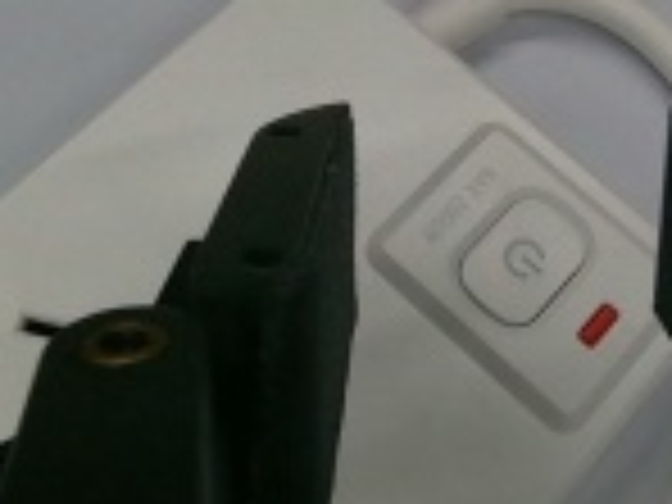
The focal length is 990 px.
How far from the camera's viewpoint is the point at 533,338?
0.14 m

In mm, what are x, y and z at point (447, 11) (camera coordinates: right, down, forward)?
(20, -42, 168)

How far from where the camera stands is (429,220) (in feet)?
0.46

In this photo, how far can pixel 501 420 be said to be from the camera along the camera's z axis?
0.13 meters

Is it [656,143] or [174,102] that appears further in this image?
[656,143]

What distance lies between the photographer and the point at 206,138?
0.15 meters

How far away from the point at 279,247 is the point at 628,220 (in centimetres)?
7.6

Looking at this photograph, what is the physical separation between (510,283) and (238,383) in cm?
6.7

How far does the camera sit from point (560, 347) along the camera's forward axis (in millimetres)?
134

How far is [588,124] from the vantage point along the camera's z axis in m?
0.17

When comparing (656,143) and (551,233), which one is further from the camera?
(656,143)

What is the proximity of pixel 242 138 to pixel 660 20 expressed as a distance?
0.08 metres

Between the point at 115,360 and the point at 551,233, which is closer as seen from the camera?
the point at 115,360

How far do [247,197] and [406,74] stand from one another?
6.7 cm

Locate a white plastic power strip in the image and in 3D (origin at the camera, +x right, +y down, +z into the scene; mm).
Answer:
(392, 388), at (8, 18, 135)

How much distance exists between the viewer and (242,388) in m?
0.08

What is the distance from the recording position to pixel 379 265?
140 mm

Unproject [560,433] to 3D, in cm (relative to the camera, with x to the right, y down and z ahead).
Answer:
(3.1, 2.4, 13.2)
